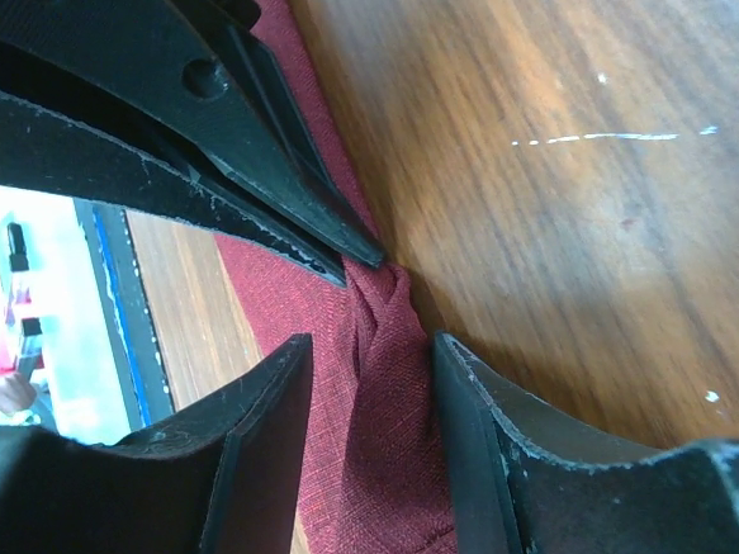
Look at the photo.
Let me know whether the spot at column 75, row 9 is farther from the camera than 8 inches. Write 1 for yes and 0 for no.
0
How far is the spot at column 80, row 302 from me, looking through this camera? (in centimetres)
Its depth is about 53.7 centimetres.
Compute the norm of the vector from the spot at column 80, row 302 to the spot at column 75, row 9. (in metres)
I'd say 0.534 metres.
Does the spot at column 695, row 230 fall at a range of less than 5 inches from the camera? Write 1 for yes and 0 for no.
1
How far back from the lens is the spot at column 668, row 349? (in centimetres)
It's 10.3 centimetres away.
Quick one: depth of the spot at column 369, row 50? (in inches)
Close to 6.3 inches.
